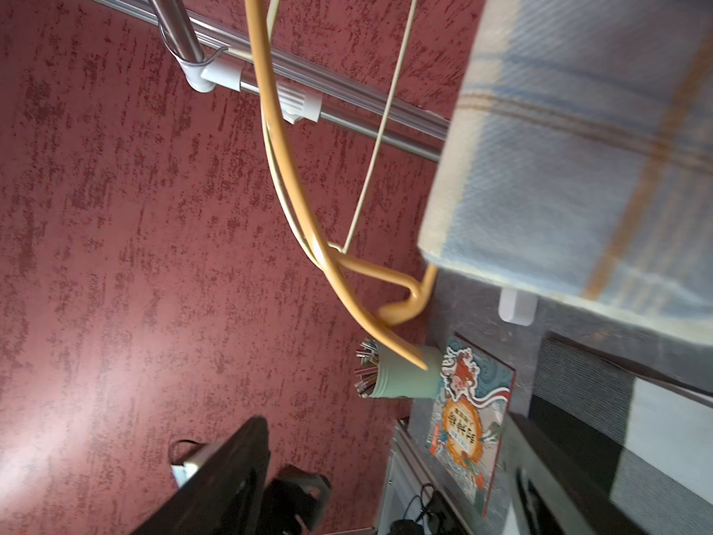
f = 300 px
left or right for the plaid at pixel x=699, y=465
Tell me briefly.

Right!

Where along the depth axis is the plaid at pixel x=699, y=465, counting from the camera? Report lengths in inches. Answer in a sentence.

Its depth is about 10.6 in.

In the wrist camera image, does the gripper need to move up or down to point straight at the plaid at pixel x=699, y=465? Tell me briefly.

Down in the wrist-cam view.

